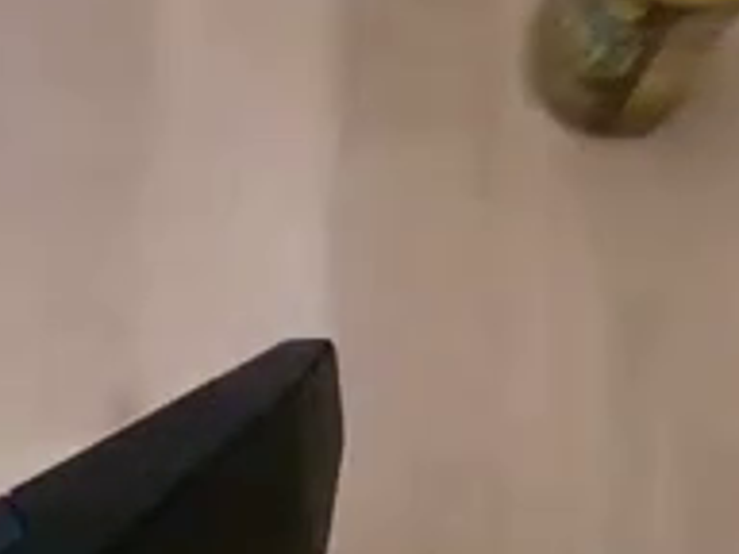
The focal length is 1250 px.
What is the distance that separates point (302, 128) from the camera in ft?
1.160

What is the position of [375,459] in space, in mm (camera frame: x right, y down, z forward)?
(3, 47, 335)

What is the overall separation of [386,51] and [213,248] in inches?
2.89

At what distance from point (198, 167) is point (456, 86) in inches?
2.93

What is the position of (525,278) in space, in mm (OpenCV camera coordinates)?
(44, 0, 345)

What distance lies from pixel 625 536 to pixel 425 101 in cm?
13.2

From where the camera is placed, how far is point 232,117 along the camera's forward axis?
1.162 ft

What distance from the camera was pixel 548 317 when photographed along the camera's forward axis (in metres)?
0.343

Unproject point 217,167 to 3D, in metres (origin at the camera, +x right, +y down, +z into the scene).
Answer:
(-0.040, -0.030, 0.351)

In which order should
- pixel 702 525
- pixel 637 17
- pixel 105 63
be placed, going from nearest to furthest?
pixel 637 17 → pixel 702 525 → pixel 105 63

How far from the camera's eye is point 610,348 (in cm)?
34.1

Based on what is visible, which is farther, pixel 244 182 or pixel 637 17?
pixel 244 182

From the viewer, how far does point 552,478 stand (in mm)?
334

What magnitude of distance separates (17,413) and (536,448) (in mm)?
132

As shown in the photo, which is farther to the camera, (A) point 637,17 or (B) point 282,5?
(B) point 282,5

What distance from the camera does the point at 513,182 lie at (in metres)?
0.351

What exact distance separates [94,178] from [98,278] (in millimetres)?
27

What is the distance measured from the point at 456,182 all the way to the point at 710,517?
0.115 metres

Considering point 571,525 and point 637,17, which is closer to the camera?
point 637,17

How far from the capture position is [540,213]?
349mm

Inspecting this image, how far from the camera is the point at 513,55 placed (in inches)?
14.11

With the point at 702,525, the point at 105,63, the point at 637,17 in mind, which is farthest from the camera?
the point at 105,63

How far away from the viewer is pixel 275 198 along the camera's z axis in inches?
13.75
